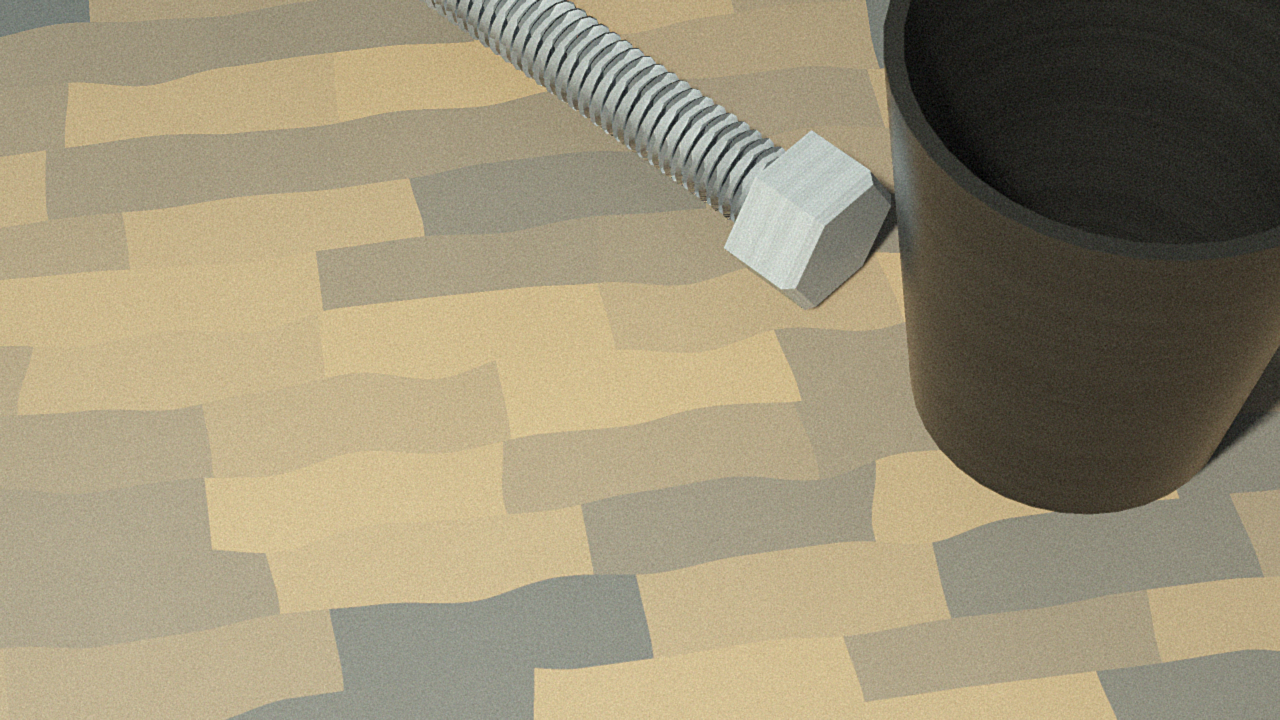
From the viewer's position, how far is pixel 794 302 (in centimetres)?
48.1

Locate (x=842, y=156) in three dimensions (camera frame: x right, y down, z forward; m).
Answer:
(0.034, -0.034, 0.470)

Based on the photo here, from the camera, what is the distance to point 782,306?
0.48 meters

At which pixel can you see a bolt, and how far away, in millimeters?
(754,184), 467 millimeters

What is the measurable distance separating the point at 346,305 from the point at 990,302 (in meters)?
0.12

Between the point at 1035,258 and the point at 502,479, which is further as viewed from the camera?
the point at 502,479

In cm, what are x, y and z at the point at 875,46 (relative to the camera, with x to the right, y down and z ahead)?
(4.4, -5.9, 52.0)

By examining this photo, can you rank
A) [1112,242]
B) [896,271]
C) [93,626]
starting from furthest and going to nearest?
[896,271] → [93,626] → [1112,242]

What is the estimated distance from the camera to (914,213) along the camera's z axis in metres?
0.42

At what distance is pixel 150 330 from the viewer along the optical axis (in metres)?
0.48

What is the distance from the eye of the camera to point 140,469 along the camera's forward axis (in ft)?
1.51

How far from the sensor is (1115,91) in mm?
458

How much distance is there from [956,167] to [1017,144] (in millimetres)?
72

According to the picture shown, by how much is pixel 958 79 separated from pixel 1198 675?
0.10 metres

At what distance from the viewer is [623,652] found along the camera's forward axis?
0.44 metres

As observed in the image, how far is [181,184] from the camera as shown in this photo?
0.50 meters

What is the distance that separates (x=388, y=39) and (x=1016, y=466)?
150mm
